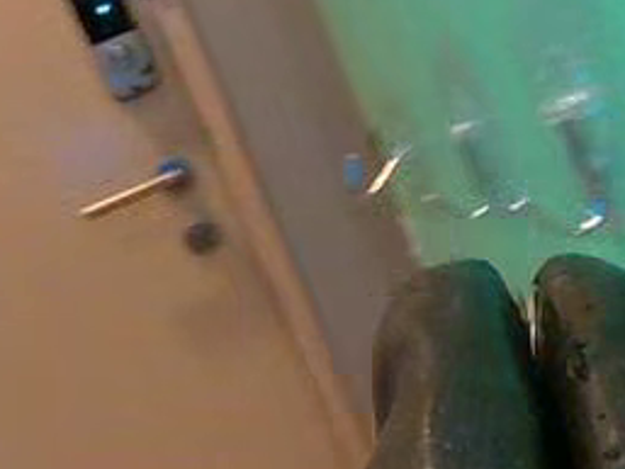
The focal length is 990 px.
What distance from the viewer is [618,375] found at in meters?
0.069

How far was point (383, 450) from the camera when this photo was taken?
0.071 meters

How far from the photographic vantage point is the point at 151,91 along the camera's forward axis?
1.176m

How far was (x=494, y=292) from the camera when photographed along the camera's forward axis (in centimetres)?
9.0

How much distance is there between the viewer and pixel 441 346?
0.255 feet

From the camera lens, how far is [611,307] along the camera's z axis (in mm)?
80

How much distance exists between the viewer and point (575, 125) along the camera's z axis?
0.220m

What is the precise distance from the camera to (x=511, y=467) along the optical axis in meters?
0.065

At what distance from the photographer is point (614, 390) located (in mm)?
68
